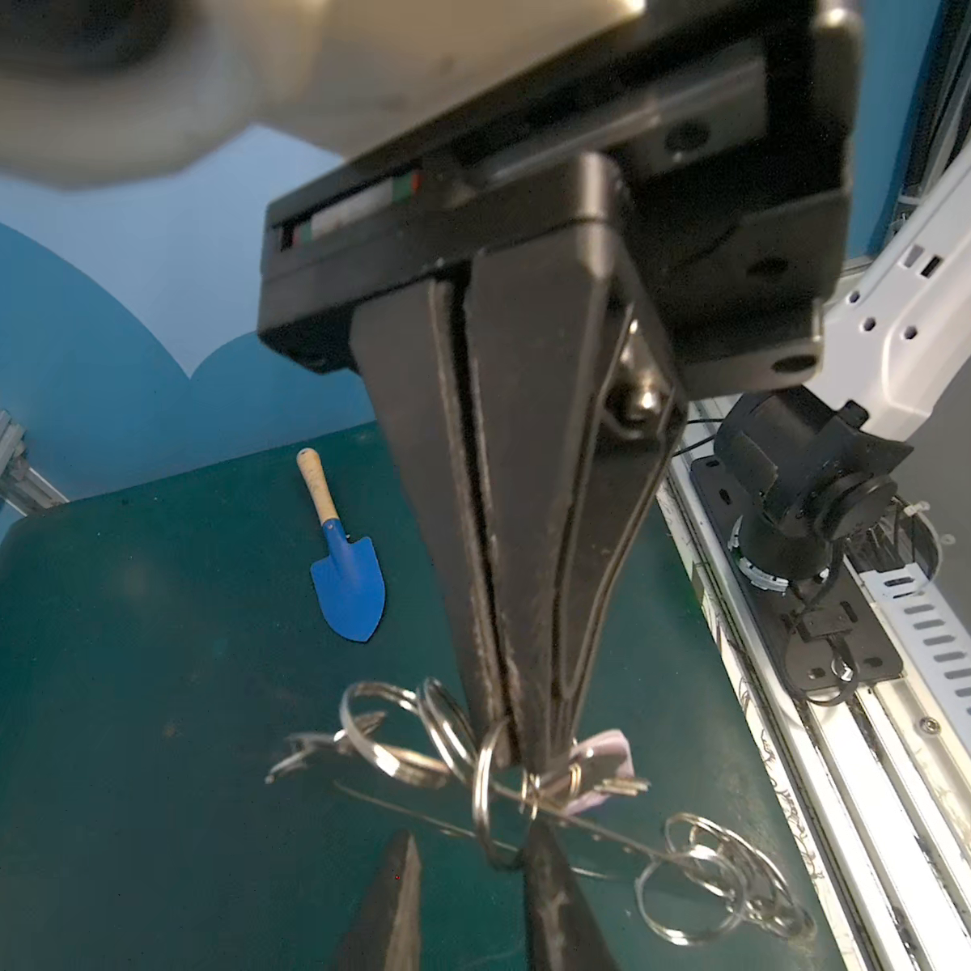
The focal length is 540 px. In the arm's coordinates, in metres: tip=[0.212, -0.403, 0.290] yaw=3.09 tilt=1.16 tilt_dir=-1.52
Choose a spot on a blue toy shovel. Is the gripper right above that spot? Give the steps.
Blue toy shovel: at (350, 584)
Where the gripper would land: (574, 964)
Error right in the picture ≈ -0.159 m
Error up in the picture ≈ 0.253 m
Picture right, in the arm's axes = (cos(yaw), sin(yaw)) = (cos(3.09), sin(3.09)) = (-0.999, 0.052)
Picture up, in the arm's axes = (-sin(yaw), cos(yaw)) = (-0.052, -0.999)
Move = error right × picture right + error up × picture up = -0.159 × (-0.999, 0.052) + 0.253 × (-0.052, -0.999) = (0.146, -0.261) m
New position = tip + move = (0.212, -0.403) + (0.146, -0.261) = (0.358, -0.664) m
Distance to move = √(0.146² + (-0.261)²) = 0.299 m
Lined up (within 0.02 m)? 0.299 ≥ 0.02, so no
